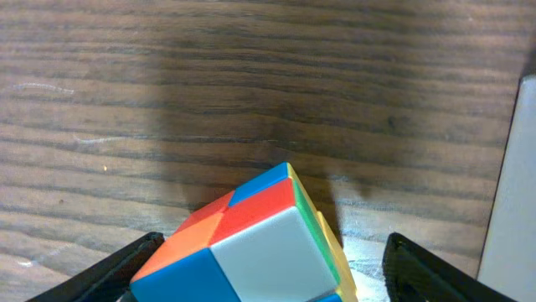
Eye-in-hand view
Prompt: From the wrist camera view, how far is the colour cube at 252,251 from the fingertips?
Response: My estimate: 3.0 centimeters.

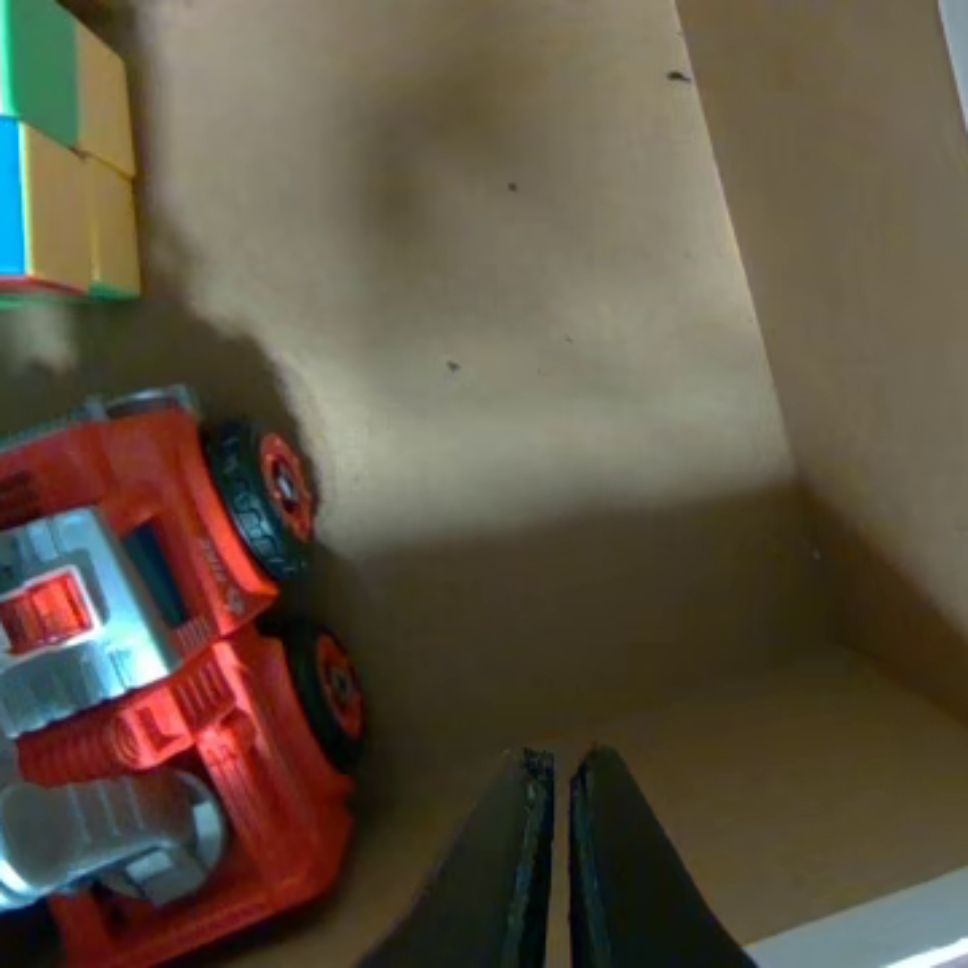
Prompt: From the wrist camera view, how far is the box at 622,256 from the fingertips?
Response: My estimate: 13.5 centimeters.

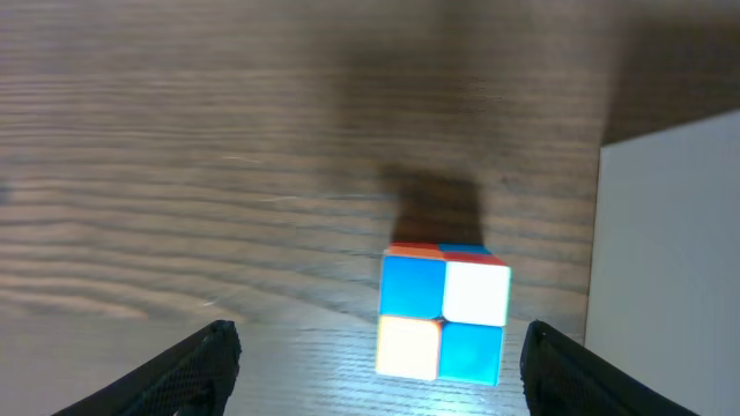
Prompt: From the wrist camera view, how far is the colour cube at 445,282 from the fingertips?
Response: My estimate: 6.2 centimeters.

